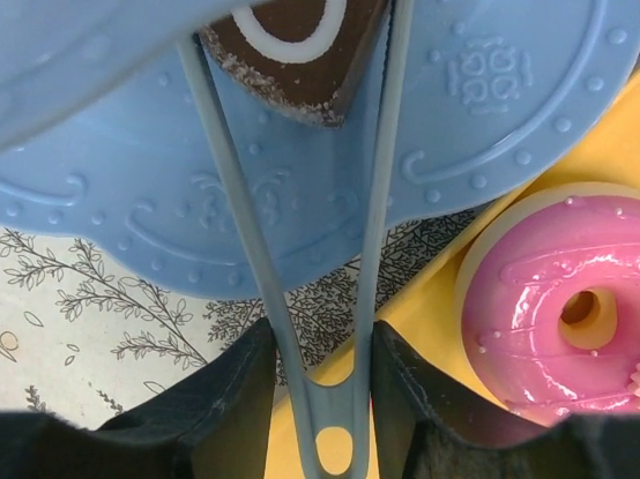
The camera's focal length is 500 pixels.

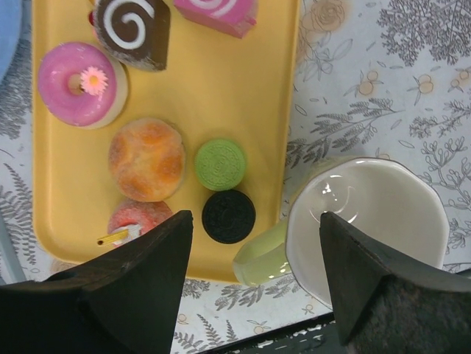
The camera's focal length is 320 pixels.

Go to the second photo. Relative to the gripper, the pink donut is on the left.
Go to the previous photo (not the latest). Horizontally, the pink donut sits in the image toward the right.
